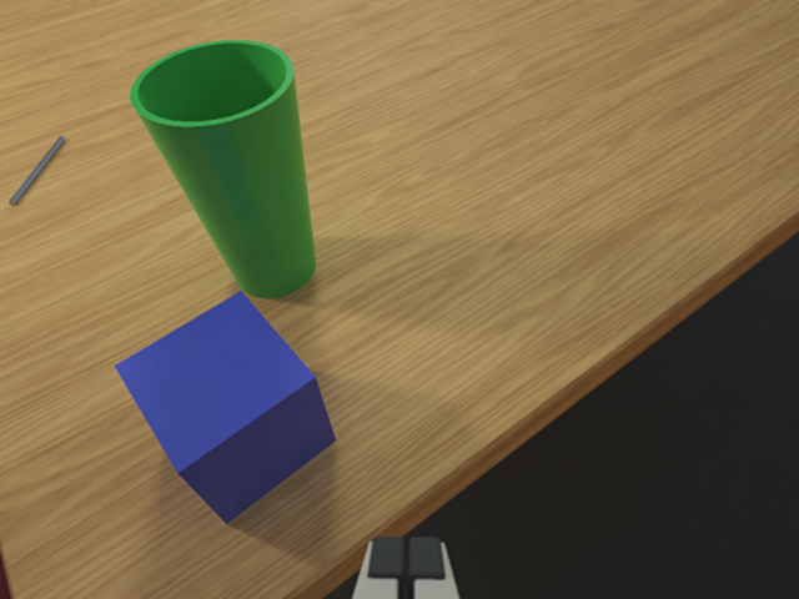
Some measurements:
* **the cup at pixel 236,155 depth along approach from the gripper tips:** 81 mm.
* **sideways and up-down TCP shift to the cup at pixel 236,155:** Left by 68 mm, up by 122 mm.
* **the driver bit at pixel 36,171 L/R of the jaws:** Left.
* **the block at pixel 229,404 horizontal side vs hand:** Left.
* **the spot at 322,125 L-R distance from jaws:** Left by 62 mm.
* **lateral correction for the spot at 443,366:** Right.
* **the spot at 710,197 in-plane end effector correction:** Right by 183 mm, up by 127 mm.
